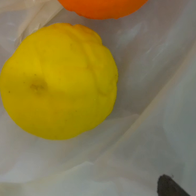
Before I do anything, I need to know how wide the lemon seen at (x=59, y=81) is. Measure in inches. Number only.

2.7

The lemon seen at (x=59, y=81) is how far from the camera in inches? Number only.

3.5

